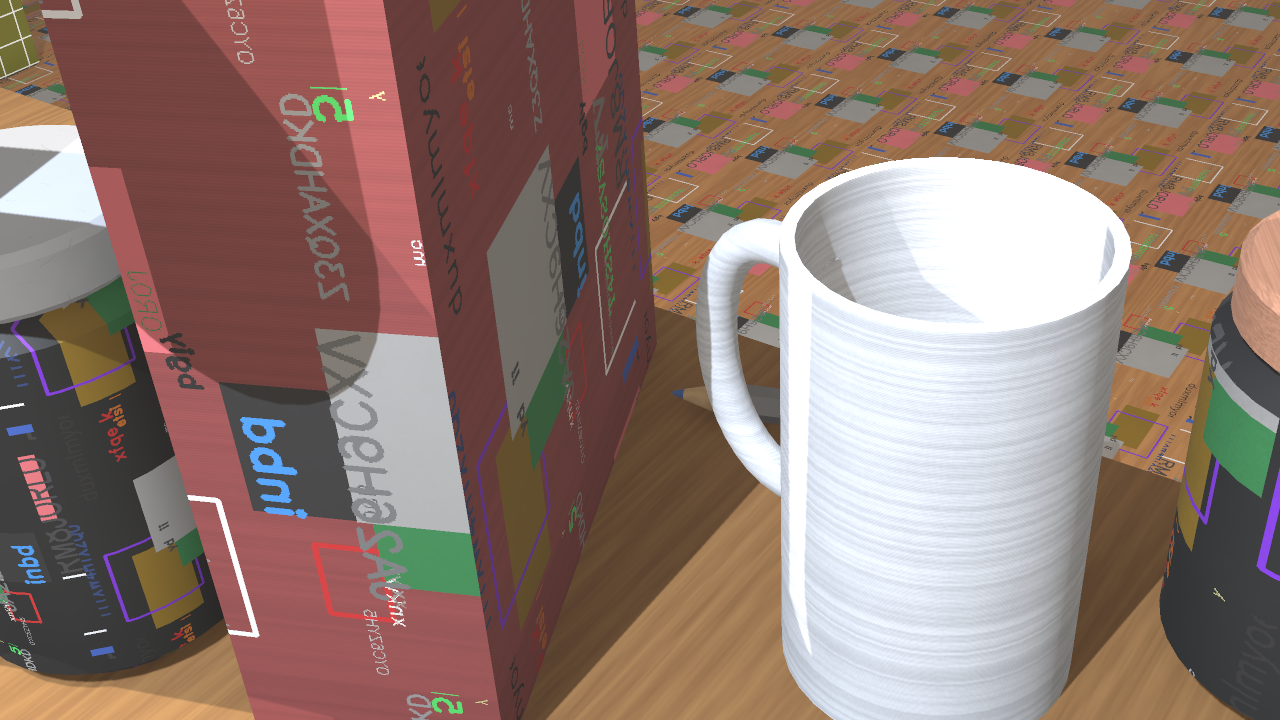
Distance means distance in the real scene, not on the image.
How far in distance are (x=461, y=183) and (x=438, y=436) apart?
4.7 centimetres

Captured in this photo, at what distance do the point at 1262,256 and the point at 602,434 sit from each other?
0.17 m

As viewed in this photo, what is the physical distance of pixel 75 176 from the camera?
32.1 centimetres

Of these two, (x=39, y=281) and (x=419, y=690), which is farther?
(x=419, y=690)

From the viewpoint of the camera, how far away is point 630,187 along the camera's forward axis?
40.7cm

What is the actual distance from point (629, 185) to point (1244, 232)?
4.848 ft

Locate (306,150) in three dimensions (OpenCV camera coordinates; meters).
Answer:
(-0.055, -0.035, 0.249)

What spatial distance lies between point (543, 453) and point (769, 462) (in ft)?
0.19

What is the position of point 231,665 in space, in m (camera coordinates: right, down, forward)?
(-0.098, 0.073, 0.359)

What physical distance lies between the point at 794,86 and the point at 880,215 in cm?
182.0

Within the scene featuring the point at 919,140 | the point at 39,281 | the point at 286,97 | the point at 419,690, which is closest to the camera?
the point at 286,97

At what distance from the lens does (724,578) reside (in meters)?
0.37

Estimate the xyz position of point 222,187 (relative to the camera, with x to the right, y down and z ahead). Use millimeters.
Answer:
(-71, -30, 257)

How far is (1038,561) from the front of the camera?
0.982 ft

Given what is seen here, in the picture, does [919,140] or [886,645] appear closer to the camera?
[886,645]

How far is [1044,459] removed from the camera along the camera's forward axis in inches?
11.16

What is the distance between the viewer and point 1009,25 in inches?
87.75

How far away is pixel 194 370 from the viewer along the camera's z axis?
0.28 metres

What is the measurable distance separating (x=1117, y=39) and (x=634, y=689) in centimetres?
201.9

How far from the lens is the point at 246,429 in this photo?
0.29m

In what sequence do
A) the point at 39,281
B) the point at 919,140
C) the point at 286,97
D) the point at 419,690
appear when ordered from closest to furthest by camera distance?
the point at 286,97
the point at 39,281
the point at 419,690
the point at 919,140

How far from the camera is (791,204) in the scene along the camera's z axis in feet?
5.98

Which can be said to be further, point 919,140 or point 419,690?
point 919,140
